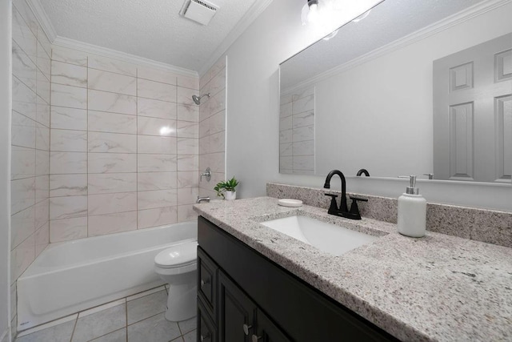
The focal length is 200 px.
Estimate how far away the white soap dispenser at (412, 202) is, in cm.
62.5
